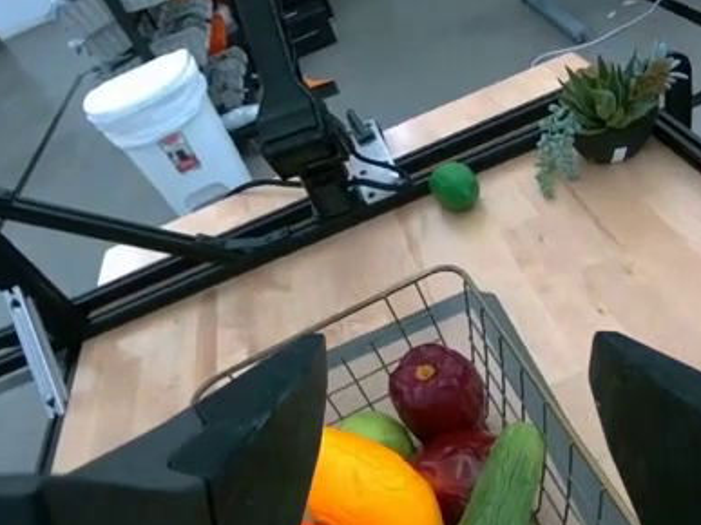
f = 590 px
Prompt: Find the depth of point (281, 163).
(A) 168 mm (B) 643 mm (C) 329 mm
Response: B

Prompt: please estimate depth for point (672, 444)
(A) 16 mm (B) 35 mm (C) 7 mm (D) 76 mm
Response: D

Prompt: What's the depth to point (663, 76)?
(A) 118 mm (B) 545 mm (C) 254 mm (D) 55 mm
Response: B

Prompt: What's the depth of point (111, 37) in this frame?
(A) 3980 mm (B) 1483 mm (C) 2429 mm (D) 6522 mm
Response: C

